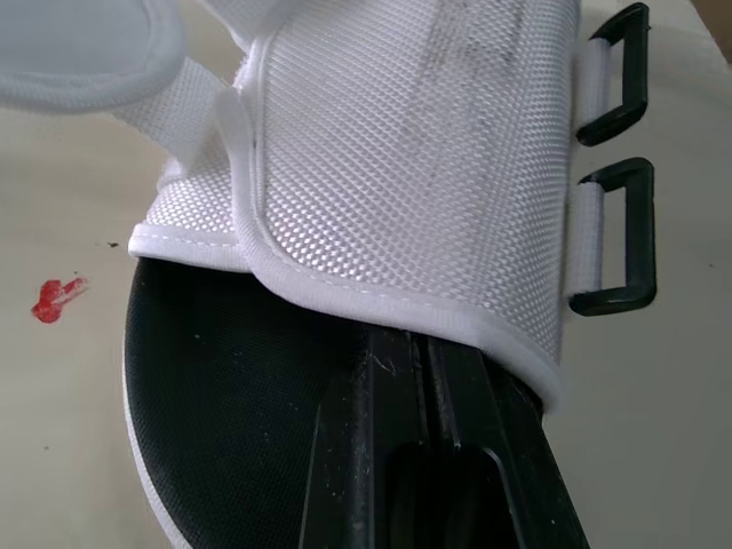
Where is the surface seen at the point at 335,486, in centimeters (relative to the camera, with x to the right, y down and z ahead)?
(-0.4, 2.6, 5.5)

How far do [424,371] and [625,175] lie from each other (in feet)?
0.242

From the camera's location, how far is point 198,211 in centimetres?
9.6

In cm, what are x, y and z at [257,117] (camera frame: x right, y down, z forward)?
(-2.4, -3.4, 9.8)

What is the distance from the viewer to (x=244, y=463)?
0.086 metres

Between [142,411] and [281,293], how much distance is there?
4.2 centimetres

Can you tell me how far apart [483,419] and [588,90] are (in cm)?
9.9

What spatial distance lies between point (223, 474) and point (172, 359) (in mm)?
27

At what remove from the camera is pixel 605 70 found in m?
0.122

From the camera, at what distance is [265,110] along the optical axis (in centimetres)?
9.8

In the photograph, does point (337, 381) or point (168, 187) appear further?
point (168, 187)

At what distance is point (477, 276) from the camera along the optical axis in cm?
7.5

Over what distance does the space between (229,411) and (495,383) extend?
5.3cm

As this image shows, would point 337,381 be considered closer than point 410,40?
Yes

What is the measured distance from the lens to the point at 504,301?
0.243 ft

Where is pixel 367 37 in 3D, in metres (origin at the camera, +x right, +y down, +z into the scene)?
(0.000, -0.055, 0.104)

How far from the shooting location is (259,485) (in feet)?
0.278

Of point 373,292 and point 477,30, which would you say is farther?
point 477,30

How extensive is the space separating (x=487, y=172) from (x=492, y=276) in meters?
0.022

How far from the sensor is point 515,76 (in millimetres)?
98

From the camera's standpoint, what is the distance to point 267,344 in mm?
93
